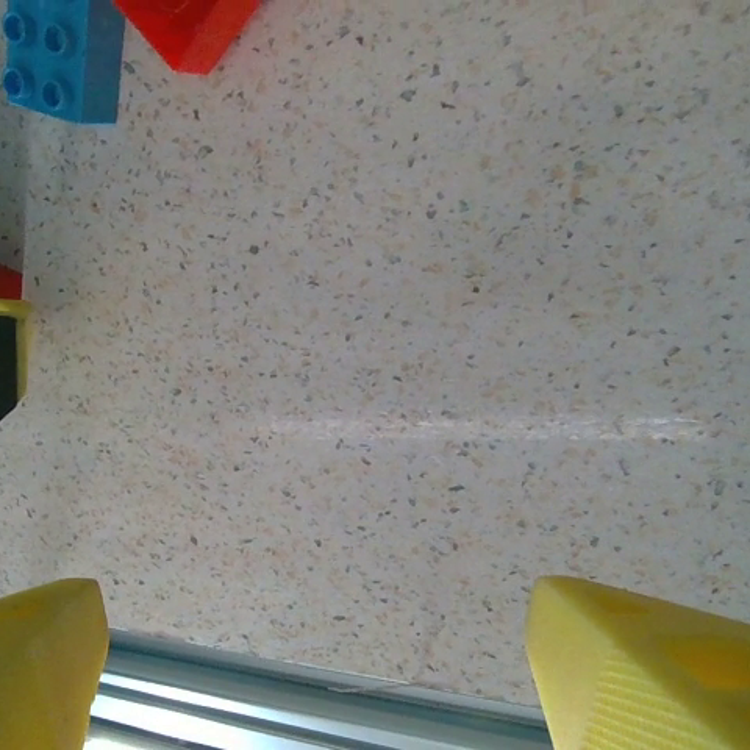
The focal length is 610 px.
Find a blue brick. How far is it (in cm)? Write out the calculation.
Pixel: (64, 42)
Edges: (8, 61), (121, 61)
Size in the image = 121 - 8 = 113 px
True size ~ 3.7 cm
Depth = focal length * true size / size in the image = 610 * 3.7 / 113 = 20.0 cm
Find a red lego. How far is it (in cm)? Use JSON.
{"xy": [189, 32], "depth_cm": 17.2}
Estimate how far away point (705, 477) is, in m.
0.185
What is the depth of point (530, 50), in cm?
16.3
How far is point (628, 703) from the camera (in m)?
0.066
